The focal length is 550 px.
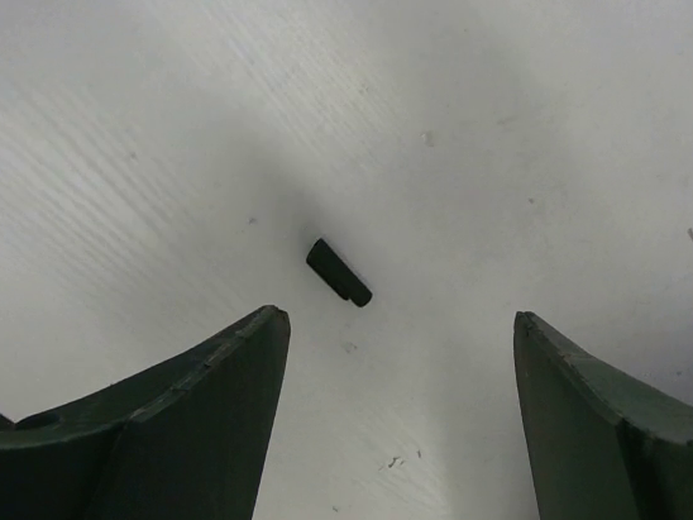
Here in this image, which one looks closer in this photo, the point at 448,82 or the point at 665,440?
the point at 665,440

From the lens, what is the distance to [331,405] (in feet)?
1.025

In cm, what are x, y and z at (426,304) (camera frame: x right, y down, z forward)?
(4.6, 2.5, 30.6)

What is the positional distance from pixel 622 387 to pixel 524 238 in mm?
231

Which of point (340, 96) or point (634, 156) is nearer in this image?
point (340, 96)

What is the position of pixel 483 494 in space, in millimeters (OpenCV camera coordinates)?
(91, 154, 351)

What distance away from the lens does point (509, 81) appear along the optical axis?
281 mm

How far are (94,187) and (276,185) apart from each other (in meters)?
0.080

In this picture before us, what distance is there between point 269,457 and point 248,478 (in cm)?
20.1

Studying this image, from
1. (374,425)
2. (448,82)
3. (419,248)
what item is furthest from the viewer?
(374,425)

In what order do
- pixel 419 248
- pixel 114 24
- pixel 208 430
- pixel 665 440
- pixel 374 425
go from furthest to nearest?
pixel 374 425
pixel 419 248
pixel 114 24
pixel 208 430
pixel 665 440

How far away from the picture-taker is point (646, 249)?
0.326 m

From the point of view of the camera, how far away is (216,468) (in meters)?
0.104

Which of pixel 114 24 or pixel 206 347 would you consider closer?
pixel 206 347

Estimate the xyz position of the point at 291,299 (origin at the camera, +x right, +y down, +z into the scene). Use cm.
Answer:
(-2.7, 2.0, 29.1)

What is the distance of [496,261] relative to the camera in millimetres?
307

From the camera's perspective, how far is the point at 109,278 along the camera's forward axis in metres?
0.273

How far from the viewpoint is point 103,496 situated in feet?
0.227

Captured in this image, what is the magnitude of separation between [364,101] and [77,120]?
12.8 centimetres

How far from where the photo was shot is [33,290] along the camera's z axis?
0.268 metres

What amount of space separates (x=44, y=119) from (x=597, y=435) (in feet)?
0.837

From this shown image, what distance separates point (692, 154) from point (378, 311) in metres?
0.217

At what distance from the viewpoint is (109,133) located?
256mm
